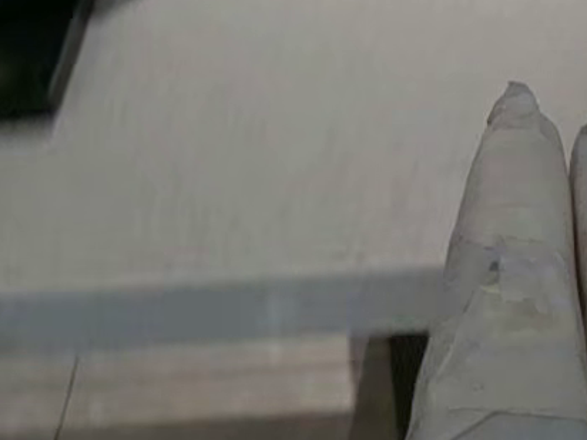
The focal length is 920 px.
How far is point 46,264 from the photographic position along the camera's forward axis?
1.187 feet

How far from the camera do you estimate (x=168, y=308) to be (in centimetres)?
34.6

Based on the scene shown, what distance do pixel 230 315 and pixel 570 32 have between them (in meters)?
0.208

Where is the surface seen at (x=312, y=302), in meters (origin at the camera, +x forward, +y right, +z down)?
(0.337, 0.008, 0.030)

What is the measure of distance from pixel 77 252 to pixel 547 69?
210mm

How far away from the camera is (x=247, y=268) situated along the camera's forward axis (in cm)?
34.1

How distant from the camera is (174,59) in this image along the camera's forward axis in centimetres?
44.9

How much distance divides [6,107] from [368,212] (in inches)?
6.85

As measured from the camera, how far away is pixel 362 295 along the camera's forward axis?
1.089 ft

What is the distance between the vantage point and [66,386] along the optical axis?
4.698 feet

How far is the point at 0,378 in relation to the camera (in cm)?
145.7

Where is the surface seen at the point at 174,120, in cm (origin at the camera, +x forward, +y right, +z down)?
(41.6, -4.9, -4.3)

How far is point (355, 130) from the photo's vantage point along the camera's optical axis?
389 millimetres

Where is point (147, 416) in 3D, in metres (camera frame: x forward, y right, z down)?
(1.376, -0.200, 0.280)

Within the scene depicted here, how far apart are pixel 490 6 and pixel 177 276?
210 mm

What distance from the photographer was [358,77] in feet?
1.365
